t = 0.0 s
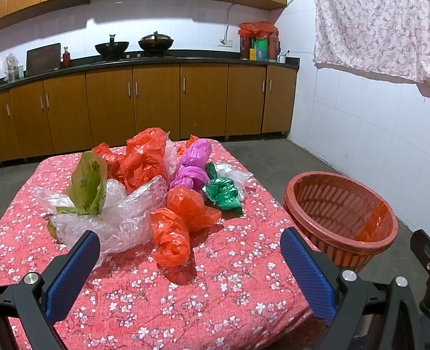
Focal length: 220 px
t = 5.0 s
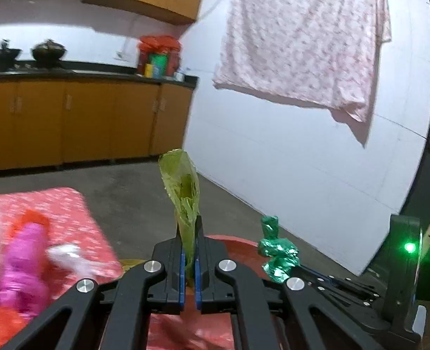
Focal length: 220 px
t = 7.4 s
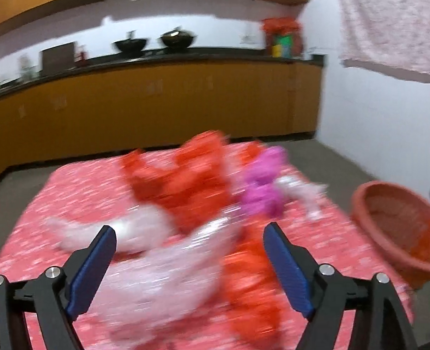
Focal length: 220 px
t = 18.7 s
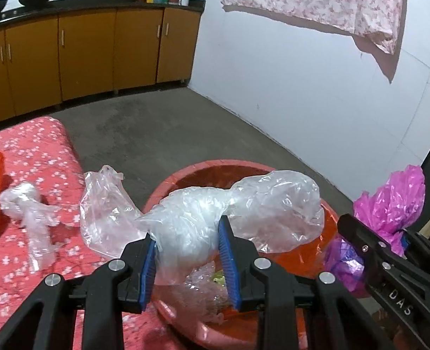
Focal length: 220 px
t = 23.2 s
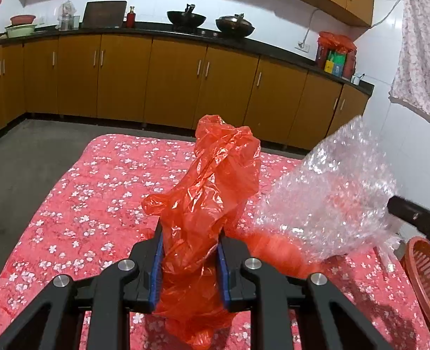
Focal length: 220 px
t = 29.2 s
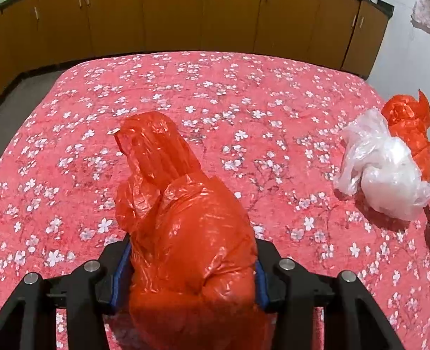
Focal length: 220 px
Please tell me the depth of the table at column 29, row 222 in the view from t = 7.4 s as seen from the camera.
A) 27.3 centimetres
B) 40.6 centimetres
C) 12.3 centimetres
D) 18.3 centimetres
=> A)
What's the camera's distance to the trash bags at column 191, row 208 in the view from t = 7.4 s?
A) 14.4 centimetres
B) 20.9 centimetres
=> B)
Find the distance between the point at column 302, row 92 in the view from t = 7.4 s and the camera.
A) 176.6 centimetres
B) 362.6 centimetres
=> A)
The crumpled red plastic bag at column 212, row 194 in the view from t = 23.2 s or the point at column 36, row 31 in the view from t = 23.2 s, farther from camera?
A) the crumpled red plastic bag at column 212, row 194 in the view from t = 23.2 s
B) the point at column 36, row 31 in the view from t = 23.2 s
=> B)
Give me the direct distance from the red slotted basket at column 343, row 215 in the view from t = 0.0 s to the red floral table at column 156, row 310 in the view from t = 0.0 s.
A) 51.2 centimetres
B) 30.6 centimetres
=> A)
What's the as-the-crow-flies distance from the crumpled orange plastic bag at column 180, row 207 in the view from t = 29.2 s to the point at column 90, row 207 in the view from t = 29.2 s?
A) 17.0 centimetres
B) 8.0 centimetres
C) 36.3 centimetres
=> B)
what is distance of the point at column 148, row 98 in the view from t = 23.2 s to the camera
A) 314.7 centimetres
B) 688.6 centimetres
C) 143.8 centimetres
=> C)
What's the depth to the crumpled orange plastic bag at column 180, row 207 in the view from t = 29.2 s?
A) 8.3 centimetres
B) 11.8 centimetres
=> A)
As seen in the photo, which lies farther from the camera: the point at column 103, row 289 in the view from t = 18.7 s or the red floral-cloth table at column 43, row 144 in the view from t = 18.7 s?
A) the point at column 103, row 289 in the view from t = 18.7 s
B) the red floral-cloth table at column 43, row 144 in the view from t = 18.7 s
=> B)
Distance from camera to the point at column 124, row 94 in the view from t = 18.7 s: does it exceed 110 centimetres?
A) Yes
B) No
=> A)
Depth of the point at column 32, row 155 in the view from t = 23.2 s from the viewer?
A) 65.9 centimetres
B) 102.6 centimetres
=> B)
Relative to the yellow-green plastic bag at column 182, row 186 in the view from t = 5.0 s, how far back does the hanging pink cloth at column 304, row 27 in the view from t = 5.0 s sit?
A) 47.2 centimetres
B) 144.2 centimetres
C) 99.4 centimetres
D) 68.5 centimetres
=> C)
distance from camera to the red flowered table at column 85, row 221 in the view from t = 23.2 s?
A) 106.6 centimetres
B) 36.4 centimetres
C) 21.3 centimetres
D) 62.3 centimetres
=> C)
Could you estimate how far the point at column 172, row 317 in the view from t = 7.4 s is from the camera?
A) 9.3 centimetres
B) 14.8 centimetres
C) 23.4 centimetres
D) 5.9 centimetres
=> B)
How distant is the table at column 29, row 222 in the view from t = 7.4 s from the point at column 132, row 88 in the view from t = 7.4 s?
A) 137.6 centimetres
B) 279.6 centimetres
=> A)
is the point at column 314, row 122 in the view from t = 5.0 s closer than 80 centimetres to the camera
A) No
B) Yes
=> A)
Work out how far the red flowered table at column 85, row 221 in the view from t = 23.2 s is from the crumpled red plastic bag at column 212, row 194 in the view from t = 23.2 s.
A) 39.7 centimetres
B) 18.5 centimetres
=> B)
